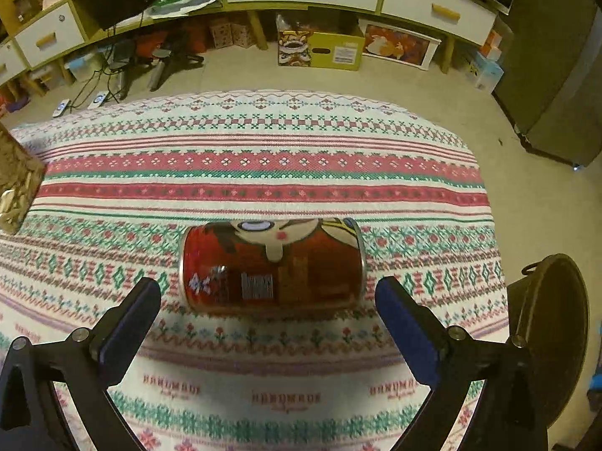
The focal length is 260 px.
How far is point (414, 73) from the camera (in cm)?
75.6
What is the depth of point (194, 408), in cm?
11.1
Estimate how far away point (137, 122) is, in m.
0.204
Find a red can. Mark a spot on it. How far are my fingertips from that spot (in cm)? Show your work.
Where the fingertips would meet: at (270, 277), depth ≈ 12.9 cm
Red can: at (279, 267), depth ≈ 10.2 cm
Ahead = object depth − fingertip depth = 10.2 − 12.9 = -2.7 cm
Right of the fingertips ≈ 0.3 cm
Down from the fingertips ≈ -1.2 cm
Distance = √(ahead² + right² + down²) = √((-2.7)² + 0.3² + (-1.2)²) = 3.0 cm
